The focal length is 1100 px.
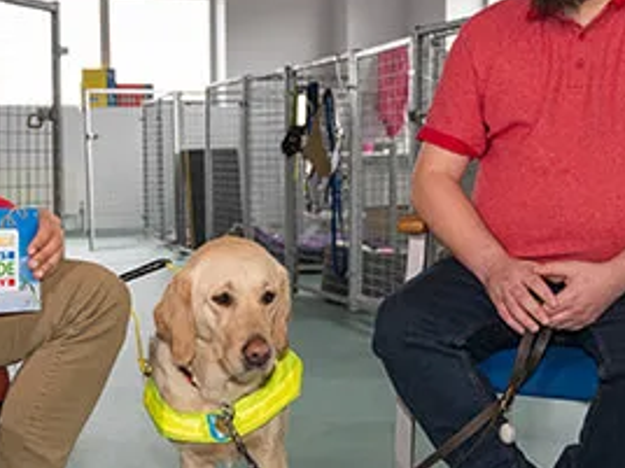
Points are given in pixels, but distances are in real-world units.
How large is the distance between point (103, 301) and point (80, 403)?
21 centimetres

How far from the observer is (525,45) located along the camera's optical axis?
2397 mm

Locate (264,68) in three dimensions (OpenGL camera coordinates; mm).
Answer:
(-644, 2144, -14403)

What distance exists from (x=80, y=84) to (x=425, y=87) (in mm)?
8678

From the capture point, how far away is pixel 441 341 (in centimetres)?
224

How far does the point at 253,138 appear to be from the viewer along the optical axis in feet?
29.4

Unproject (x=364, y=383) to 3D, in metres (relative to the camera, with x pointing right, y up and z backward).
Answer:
(0.23, -0.67, -4.88)

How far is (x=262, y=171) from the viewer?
9.30m

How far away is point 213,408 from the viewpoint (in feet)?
7.67

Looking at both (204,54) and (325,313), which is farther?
(204,54)

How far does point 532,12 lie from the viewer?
2.41m

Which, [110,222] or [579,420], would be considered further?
[110,222]

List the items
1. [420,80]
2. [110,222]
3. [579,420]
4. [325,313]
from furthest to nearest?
[110,222] → [325,313] → [420,80] → [579,420]

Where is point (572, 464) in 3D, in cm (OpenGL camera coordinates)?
(52, -46, -223)

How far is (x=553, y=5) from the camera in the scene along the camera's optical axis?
237 cm

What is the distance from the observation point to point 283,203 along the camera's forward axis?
8738 millimetres

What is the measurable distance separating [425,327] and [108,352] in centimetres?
65

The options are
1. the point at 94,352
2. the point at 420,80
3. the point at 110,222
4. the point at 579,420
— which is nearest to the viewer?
the point at 94,352

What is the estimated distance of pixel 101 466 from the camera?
352cm

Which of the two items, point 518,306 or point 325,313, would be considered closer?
point 518,306

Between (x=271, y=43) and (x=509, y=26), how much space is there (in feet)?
39.7

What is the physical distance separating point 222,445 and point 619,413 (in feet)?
2.71

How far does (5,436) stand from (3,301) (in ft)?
0.88
